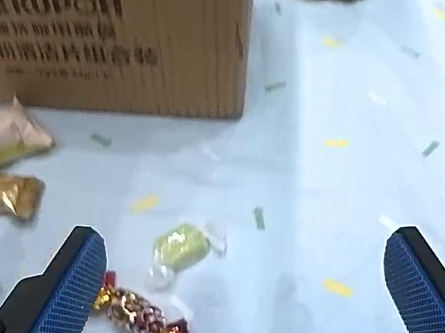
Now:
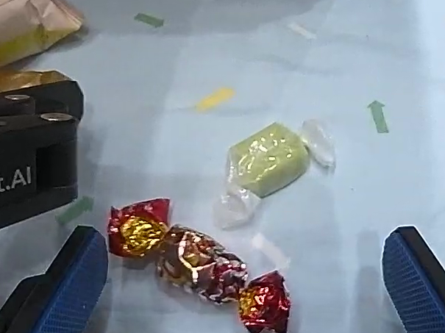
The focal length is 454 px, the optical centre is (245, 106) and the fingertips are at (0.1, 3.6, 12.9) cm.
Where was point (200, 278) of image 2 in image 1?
[135, 320]
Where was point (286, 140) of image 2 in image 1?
[193, 234]
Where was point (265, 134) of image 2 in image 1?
[178, 230]
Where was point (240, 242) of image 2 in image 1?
[161, 300]
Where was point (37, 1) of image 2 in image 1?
[19, 122]
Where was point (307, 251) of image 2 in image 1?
[205, 307]
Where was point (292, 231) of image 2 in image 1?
[196, 294]
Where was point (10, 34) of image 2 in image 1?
out of view
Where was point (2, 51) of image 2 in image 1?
out of view
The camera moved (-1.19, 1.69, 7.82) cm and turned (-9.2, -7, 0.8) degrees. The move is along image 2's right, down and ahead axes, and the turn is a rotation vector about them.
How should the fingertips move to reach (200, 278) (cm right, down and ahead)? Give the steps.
Match in image 1: (135, 320)
Lens distortion: too large to triangulate
Depth by eye ≈ 11.9 cm
Right of the camera ≈ -1.2 cm
Down from the camera ≈ 4.8 cm
From the fingertips = (right, down, depth) - fingertips = (-1.2, 4.8, 11.9) - (0.1, 3.6, 12.9) = (-1.3, 1.2, -1.0) cm
Between the fingers? yes
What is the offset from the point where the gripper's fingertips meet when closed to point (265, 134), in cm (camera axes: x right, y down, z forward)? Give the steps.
Match in image 1: (178, 230)
Lens distortion: small
Without the rotation = (178, 230) rotated by (9.2, 7, -0.8) degrees = (236, 154)
Parallax in x = 236 - 265 = -29 px
Pixels from centre = 236 - 245 = -9 px
Depth = (focal length · move right - pixels from centre · move ahead) / parallax = (454 · (-1.19) - (-9) · 7.82) / (-29) = (-540.26 - (-70.38)) / (-29) = -469.88 / (-29) = 16.2 cm
Right of the camera = (x - centre x) · depth / focal length = (265 - 245) · 16.2 / 454 = 0.7 cm
Down from the camera = (y - centre y) · depth / focal length = (134 - 106) · 16.2 / 454 = 1.0 cm
From the fingertips = (right, down, depth) - fingertips = (0.7, 1.0, 16.2) - (0.1, 3.6, 12.9) = (0.6, -2.6, 3.3) cm
Between the fingers? no
